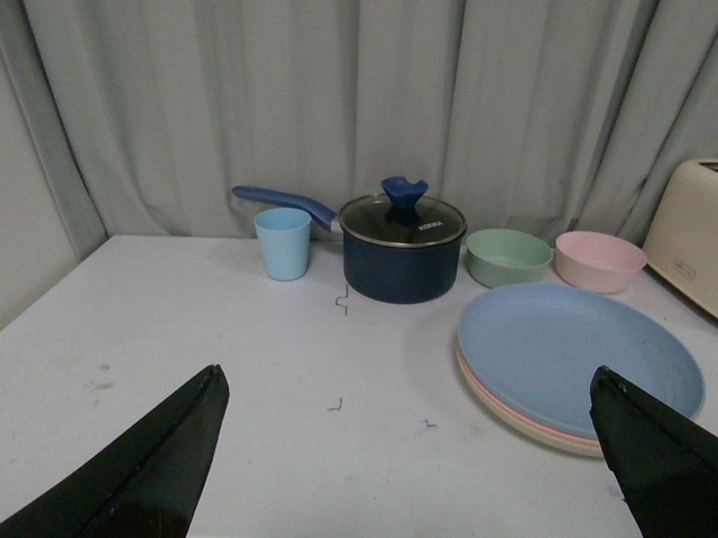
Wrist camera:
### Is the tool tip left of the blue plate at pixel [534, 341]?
yes

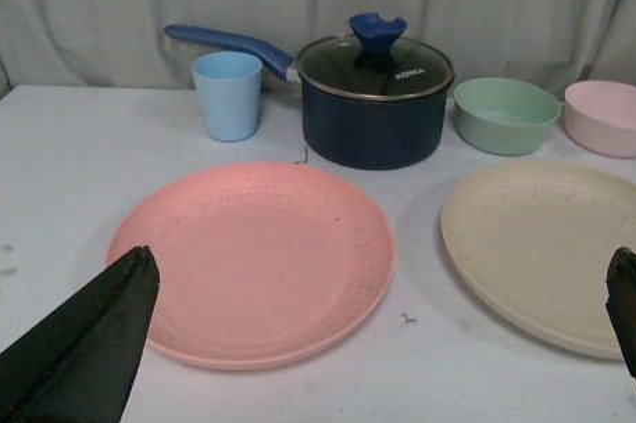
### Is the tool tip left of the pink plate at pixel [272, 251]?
no

